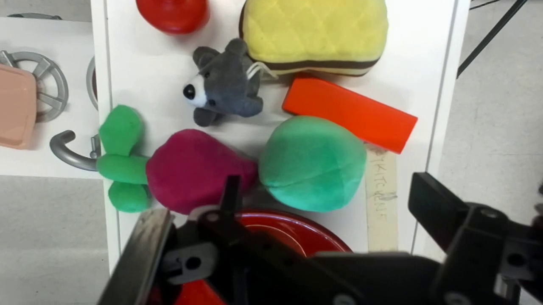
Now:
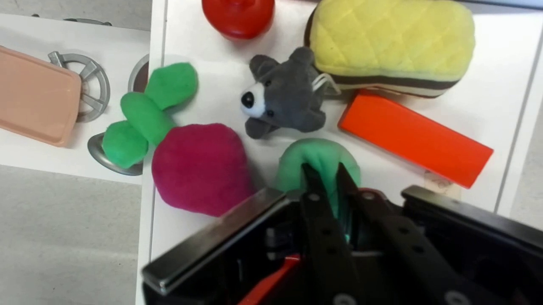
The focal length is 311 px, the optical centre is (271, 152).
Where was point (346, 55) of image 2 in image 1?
[275, 44]
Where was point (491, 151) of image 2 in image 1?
[415, 119]
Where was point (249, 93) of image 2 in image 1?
[190, 85]
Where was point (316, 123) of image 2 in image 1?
[254, 108]
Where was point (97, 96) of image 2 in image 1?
[55, 94]
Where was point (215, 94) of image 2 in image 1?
[164, 87]
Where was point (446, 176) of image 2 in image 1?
[379, 145]
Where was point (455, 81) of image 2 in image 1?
[375, 60]
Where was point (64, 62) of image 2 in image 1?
[15, 62]
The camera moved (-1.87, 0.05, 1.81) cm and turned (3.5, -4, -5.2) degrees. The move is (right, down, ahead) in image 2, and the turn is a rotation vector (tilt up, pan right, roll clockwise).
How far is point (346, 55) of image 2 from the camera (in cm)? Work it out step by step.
In image 1: (275, 44)
Lens distortion: small
Without the rotation = (275, 44) rotated by (-3.5, 4, 5.2) degrees = (305, 66)
Shift in x = 305 - 346 = -41 px
Pixels from centre = 305 - 271 = 34 px
Depth = (focal length * move right - pixels from centre * move ahead) / shift = (311 * (-1.87) - 34 * 1.81) / (-41) = (-581.57 - 61.54) / (-41) = -643.11 / (-41) = 15.7 cm
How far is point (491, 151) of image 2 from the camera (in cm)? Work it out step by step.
In image 1: (415, 119)
Lens distortion: small
Without the rotation = (415, 119) rotated by (-3.5, 4, 5.2) degrees = (443, 152)
Shift in x = 443 - 491 = -48 px
Pixels from centre = 443 - 271 = 172 px
Depth = (focal length * move right - pixels from centre * move ahead) / shift = (311 * (-1.87) - 172 * 1.81) / (-48) = (-581.57 - 311.32) / (-48) = -892.89 / (-48) = 18.6 cm
